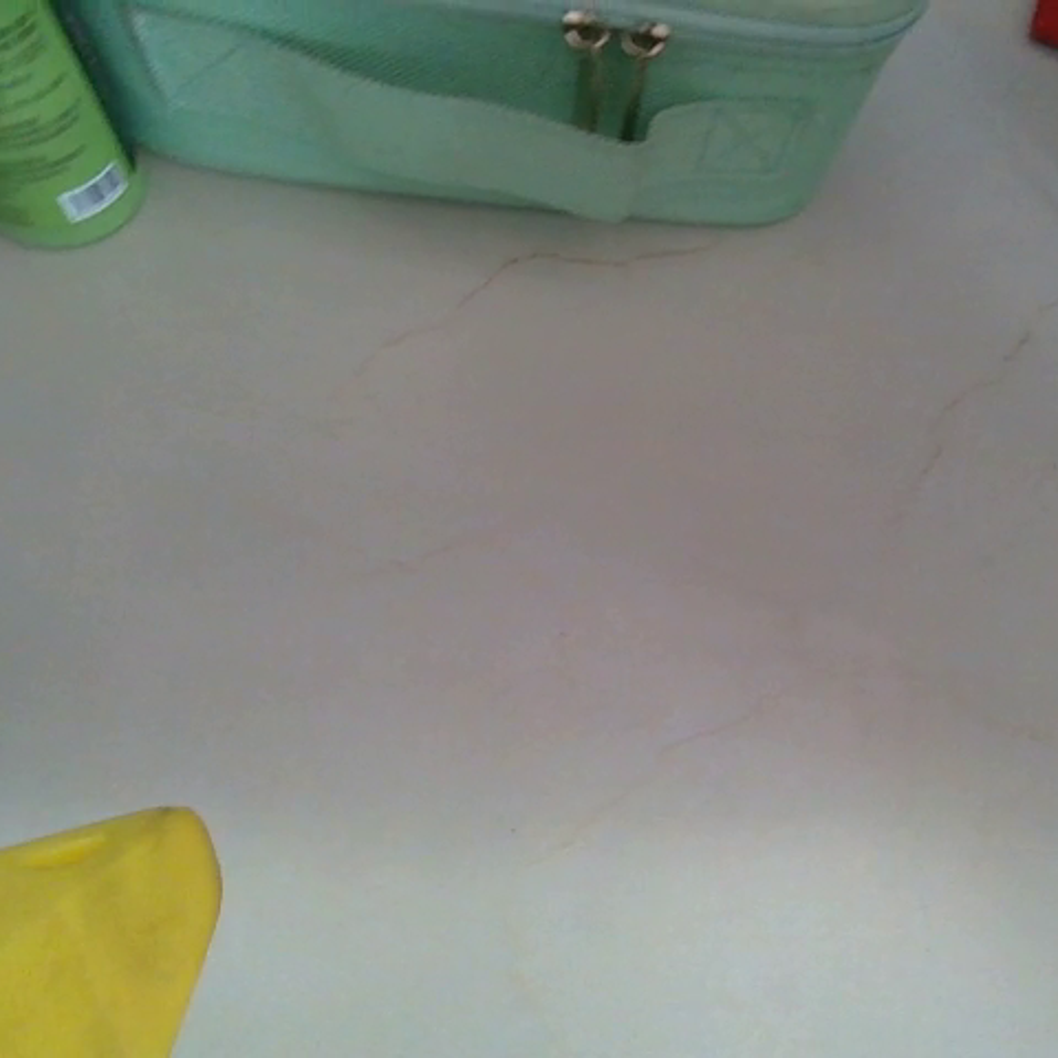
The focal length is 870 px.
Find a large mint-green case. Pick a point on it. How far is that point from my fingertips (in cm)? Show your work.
Where the fingertips would meet: pixel (646, 850), depth ≈ 9.4 cm
Large mint-green case: pixel (433, 98), depth ≈ 23.4 cm
Ahead = object depth - fingertip depth = 23.4 - 9.4 = 14.0 cm
Right of the fingertips ≈ -5.6 cm
Down from the fingertips ≈ -15.2 cm
Straight-line distance = √(ahead² + right² + down²) = √(14.0² + (-5.6)² + (-15.2)²) = 21.4 cm
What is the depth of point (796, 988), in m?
0.231
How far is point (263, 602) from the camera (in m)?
0.240
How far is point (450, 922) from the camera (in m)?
0.222
